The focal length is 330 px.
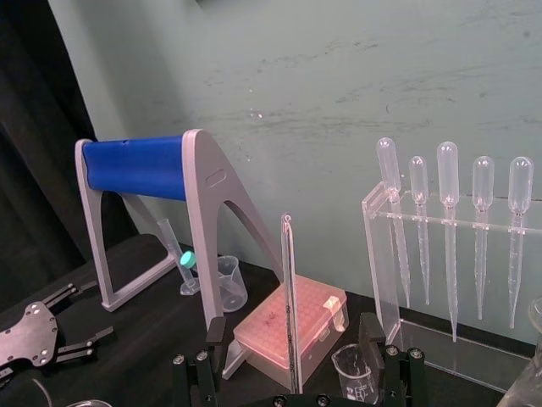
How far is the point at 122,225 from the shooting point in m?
1.218

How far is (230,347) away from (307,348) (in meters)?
0.111

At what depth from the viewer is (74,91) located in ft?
3.376

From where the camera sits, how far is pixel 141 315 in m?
0.541

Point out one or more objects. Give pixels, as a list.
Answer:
- thermometer (291,280)

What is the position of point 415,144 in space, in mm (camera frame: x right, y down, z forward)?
(247, -113, 582)

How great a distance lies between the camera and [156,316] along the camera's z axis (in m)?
0.528

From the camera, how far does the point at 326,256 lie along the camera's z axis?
34.13 inches

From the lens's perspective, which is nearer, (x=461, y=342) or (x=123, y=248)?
(x=461, y=342)

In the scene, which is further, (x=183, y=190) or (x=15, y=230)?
(x=15, y=230)

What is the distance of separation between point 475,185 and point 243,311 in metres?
0.357

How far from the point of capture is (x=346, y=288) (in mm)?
874

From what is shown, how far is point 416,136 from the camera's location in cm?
57.4

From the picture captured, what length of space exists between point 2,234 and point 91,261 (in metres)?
0.405

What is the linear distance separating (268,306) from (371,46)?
1.465 feet

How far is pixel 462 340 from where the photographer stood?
1.159 feet

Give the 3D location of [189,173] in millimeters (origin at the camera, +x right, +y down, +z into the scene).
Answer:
(-84, -35, 329)
